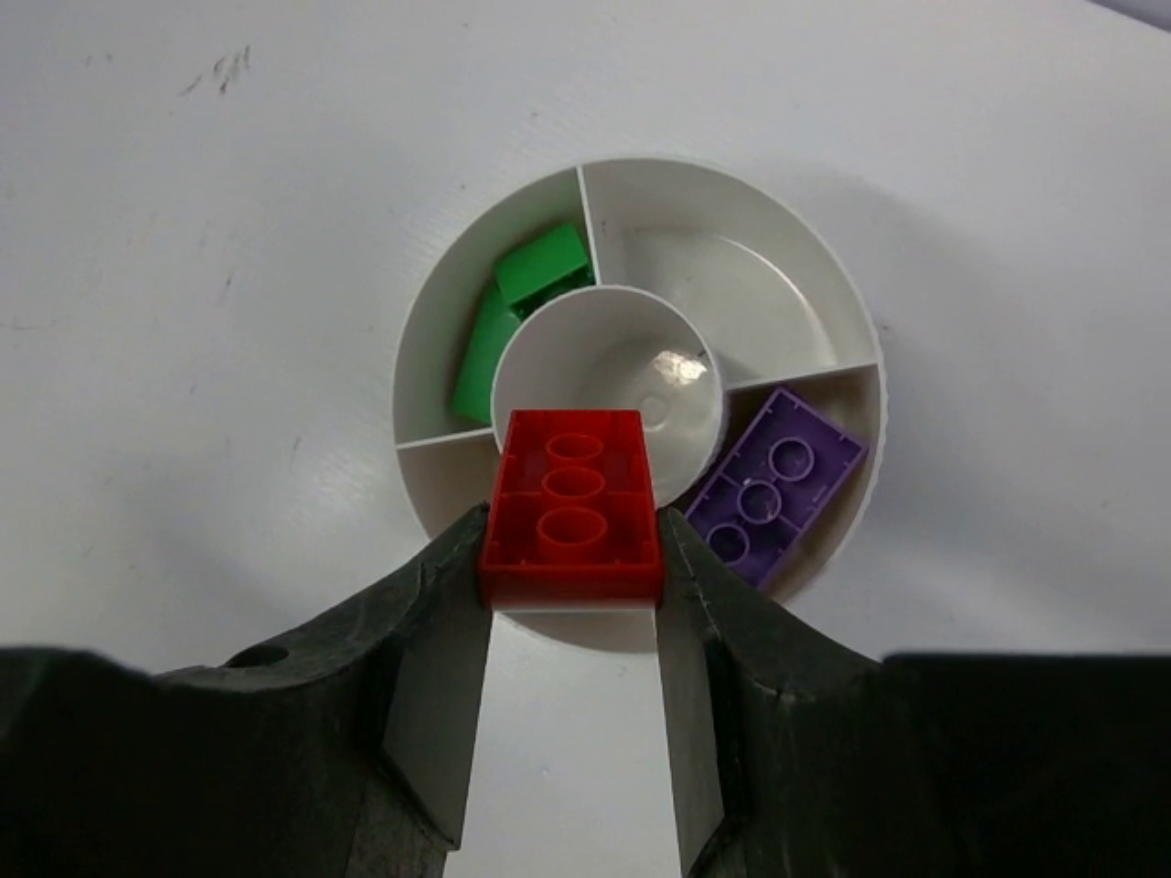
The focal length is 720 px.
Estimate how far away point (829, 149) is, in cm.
28.8
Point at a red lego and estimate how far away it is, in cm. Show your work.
Position in the image: (571, 540)
Edges: (491, 509), (654, 509)
Size in pixels = 654 - 491 = 163 px
True size ≈ 3.1 cm
Distance from the camera = focal length × true size / size in pixels = 720 × 3.1 / 163 = 13.7 cm
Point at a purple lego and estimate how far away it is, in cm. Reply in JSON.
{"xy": [791, 461], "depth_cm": 21.5}
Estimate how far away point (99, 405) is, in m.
0.36
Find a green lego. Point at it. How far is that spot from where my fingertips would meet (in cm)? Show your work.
Where the fingertips would meet: at (574, 524), depth ≈ 14.9 cm
Green lego: at (494, 328), depth ≈ 25.3 cm
Ahead = object depth - fingertip depth = 25.3 - 14.9 = 10.4 cm
Right of the fingertips ≈ -3.2 cm
Down from the fingertips ≈ -5.6 cm
Total distance = √(ahead² + right² + down²) = √(10.4² + (-3.2)² + (-5.6)²) = 12.2 cm
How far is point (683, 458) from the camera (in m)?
0.19
